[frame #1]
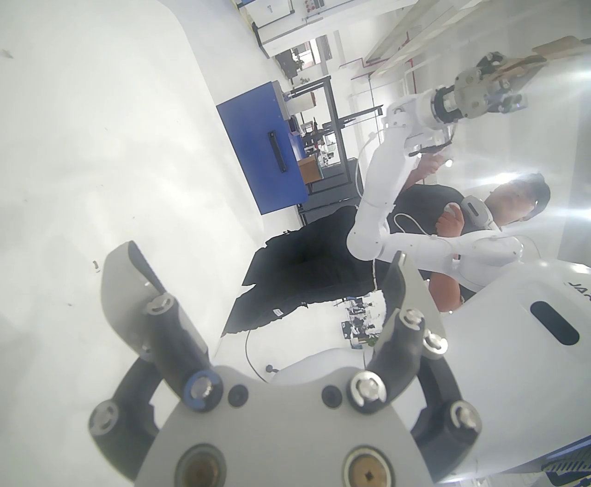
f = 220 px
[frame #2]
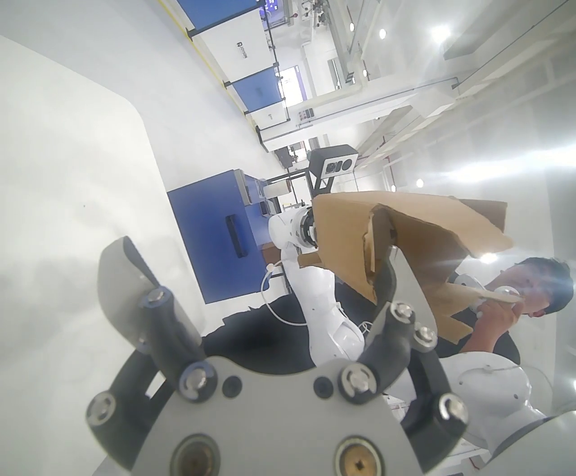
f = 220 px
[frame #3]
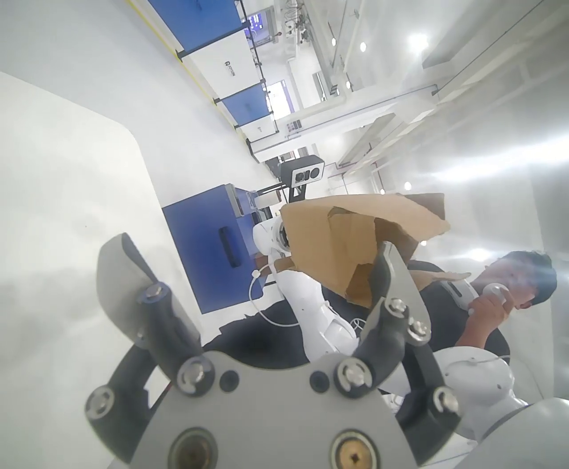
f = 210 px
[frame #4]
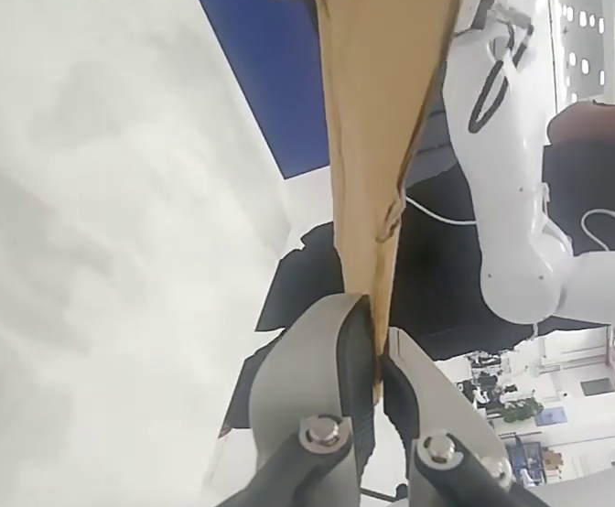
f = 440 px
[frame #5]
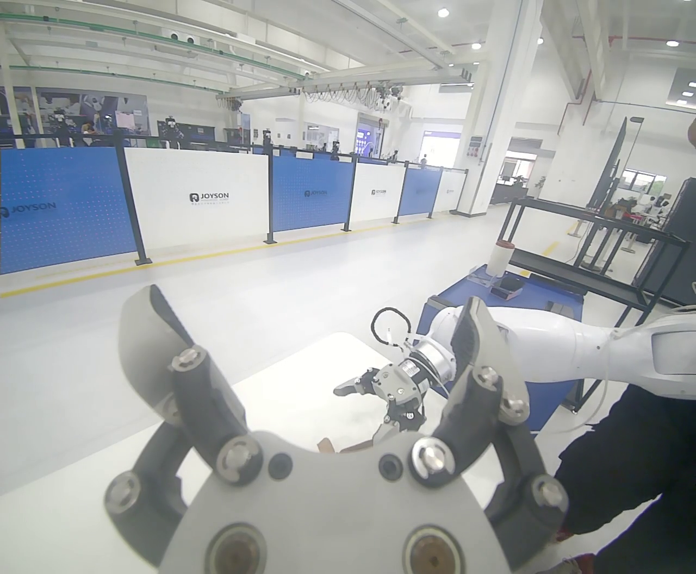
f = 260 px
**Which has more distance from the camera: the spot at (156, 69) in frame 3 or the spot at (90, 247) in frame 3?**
I'd go with the spot at (156, 69) in frame 3.

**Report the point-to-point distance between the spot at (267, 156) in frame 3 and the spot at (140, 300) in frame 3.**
Around 707.7 centimetres, point to point.

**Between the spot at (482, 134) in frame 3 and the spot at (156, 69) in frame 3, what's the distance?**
That's roughly 607.0 centimetres.

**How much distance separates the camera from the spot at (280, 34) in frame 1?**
Its depth is about 493.5 centimetres.

